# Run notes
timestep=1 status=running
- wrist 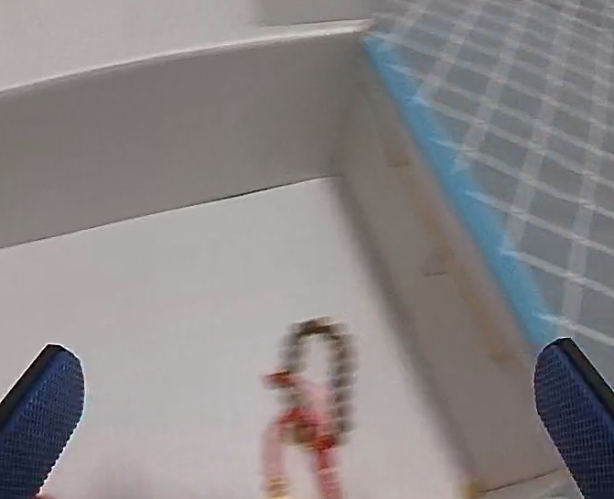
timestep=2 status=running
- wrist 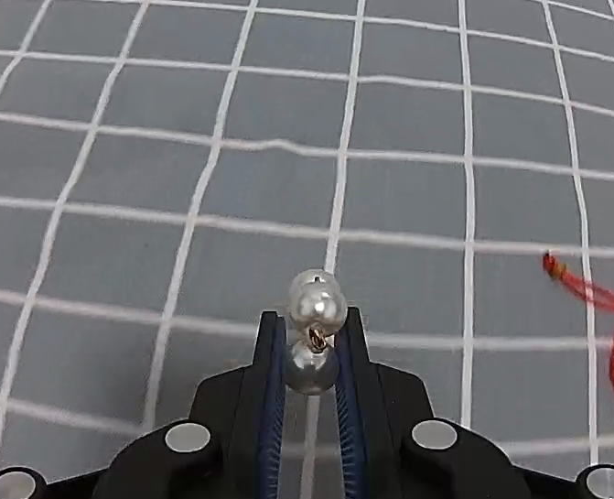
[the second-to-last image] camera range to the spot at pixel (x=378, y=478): 276 mm
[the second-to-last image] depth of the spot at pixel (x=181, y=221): 344 mm
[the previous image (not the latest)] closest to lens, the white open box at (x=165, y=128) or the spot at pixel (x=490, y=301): the spot at pixel (x=490, y=301)
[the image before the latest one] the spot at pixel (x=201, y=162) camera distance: 319 mm
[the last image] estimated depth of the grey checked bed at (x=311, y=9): 243 mm
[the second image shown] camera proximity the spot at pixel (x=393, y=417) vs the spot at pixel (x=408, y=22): the spot at pixel (x=393, y=417)
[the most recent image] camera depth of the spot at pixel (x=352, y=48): 235 mm
